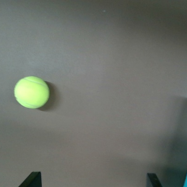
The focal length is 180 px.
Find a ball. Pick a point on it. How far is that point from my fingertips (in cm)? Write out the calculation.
Where the fingertips would meet: pixel (95, 177), depth ≈ 16.4 cm
Ball: pixel (31, 92), depth ≈ 35.3 cm
Forward = object depth - fingertip depth = 35.3 - 16.4 = 18.9 cm
Right of the fingertips ≈ -13.8 cm
Down from the fingertips ≈ -9.8 cm
Total distance = sqrt(forward^2 + right^2 + down^2) = sqrt(18.9^2 + (-13.8)^2 + (-9.8)^2) = 25.4 cm
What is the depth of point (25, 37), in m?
0.397
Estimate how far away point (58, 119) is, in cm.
40.7
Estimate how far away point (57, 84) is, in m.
0.401
